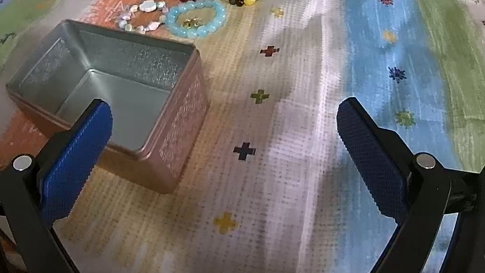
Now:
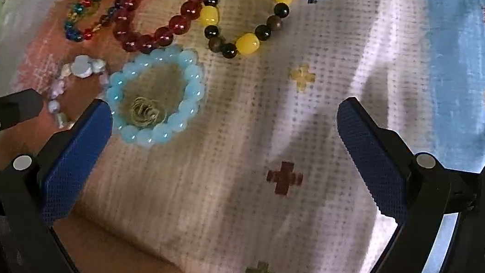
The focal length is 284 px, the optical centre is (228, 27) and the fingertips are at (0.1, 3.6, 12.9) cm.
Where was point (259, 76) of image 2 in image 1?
[255, 12]
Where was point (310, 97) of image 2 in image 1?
[281, 21]
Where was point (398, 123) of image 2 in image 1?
[328, 34]
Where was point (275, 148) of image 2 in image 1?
[264, 40]
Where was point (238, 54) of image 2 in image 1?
[244, 4]
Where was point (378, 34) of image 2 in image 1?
[315, 0]
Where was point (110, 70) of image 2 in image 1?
[169, 6]
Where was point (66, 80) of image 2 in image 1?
[133, 13]
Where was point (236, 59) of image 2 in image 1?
[243, 7]
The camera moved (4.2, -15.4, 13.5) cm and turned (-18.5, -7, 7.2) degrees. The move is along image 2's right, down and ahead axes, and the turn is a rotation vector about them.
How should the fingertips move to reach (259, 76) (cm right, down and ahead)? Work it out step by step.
Same point in image 1: (255, 12)
Lens distortion: small
Corrected for the turn = (255, 12) rotated by (18.5, 7, -7.2) degrees = (286, -92)
Parallax in y = -92 - 76 = -168 px
Pixels from centre = -92 - 27 = -119 px
Depth = (focal length * move down - pixels from centre * move ahead) / parallax = (284 * (-15.4) - (-119) * 13.5) / (-168) = (-4373.6 - (-1606.5)) / (-168) = -2767.1 / (-168) = 16.5 cm
Right of the camera = (x - centre x) * depth / focal length = (259 - 228) * 16.5 / 284 = 1.8 cm
Down from the camera = (y - centre y) * depth / focal length = (76 - 27) * 16.5 / 284 = 2.8 cm
Offset = (right, down, depth) - fingertips = (1.8, 2.8, 16.5) - (0.1, 3.6, 12.9) = (1.7, -0.8, 3.6) cm
Is that point where the fingertips would close? no
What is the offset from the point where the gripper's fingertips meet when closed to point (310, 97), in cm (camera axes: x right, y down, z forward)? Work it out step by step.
Same point in image 1: (281, 21)
Lens distortion: small
Corrected for the turn = (281, 21) rotated by (18.5, 7, -7.2) degrees = (316, -86)
Parallax in y = -86 - 97 = -183 px
Pixels from centre = -86 - 27 = -113 px
Depth = (focal length * move down - pixels from centre * move ahead) / parallax = (284 * (-15.4) - (-113) * 13.5) / (-183) = (-4373.6 - (-1525.5)) / (-183) = -2848.1 / (-183) = 15.6 cm
Right of the camera: about 4.7 cm
Down from the camera: about 4.1 cm
Offset = (right, down, depth) - fingertips = (4.7, 4.1, 15.6) - (0.1, 3.6, 12.9) = (4.6, 0.5, 2.7) cm
Is that point where the fingertips would close? no
